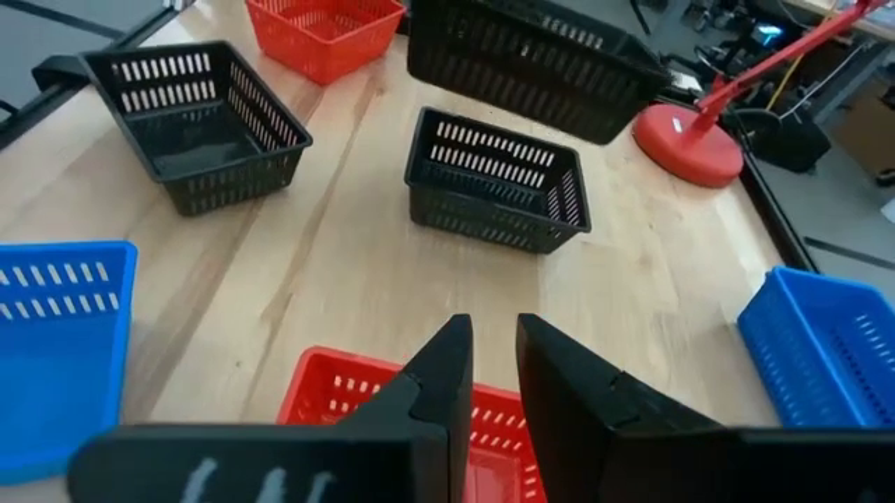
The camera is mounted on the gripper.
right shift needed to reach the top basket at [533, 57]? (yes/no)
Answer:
yes
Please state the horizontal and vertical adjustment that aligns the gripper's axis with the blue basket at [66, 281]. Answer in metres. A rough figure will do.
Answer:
0.22 metres left, then 0.04 metres down
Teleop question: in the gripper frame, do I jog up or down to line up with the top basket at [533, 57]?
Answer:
up
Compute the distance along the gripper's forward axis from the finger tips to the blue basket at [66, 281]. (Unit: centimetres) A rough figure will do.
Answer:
13 centimetres
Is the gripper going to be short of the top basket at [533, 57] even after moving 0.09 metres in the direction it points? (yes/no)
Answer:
yes
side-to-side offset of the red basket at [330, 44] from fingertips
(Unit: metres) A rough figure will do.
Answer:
0.13 metres left
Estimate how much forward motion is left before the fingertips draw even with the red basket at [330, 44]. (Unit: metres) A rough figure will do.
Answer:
0.38 metres
